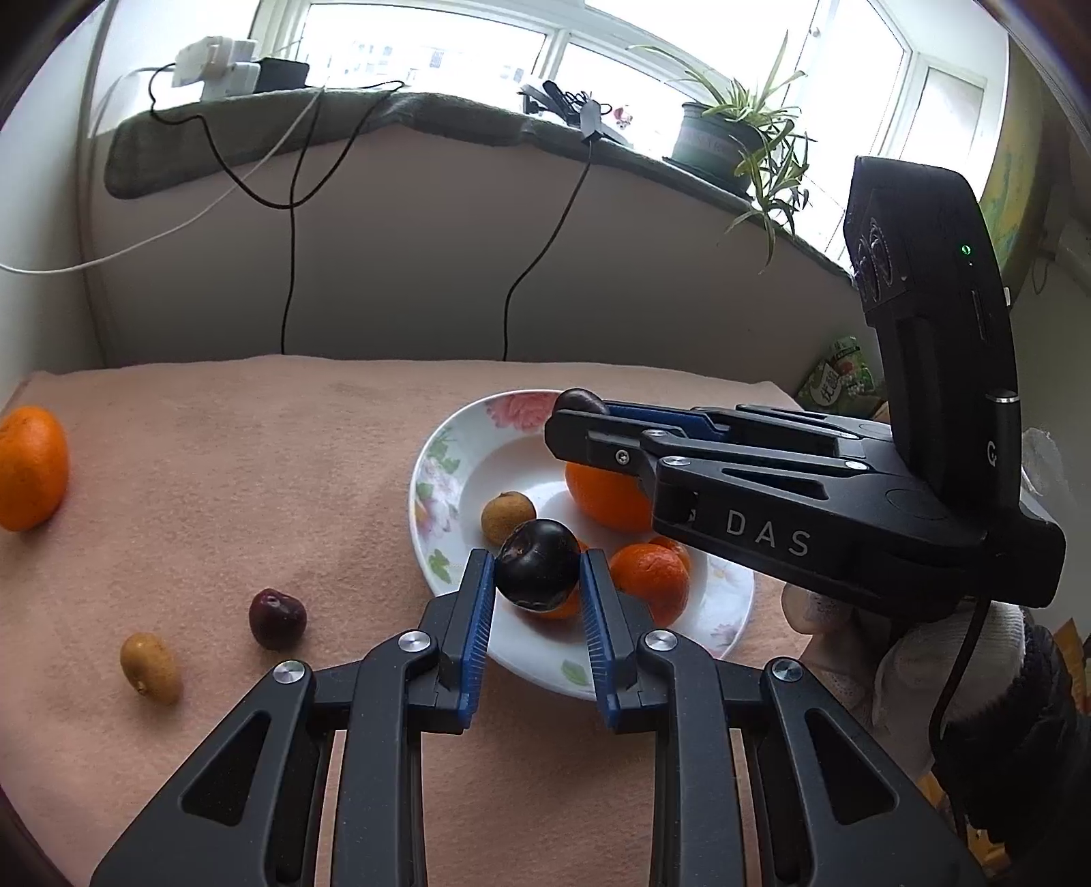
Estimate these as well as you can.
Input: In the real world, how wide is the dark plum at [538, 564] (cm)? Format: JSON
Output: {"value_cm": 2.5}
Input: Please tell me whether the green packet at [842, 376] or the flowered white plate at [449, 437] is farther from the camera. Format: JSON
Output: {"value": "green packet"}
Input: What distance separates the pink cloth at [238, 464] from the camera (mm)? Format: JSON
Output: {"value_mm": 183}
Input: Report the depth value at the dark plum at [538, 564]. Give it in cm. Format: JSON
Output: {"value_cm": 11.3}
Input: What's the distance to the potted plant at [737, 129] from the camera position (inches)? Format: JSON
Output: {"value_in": 14.0}
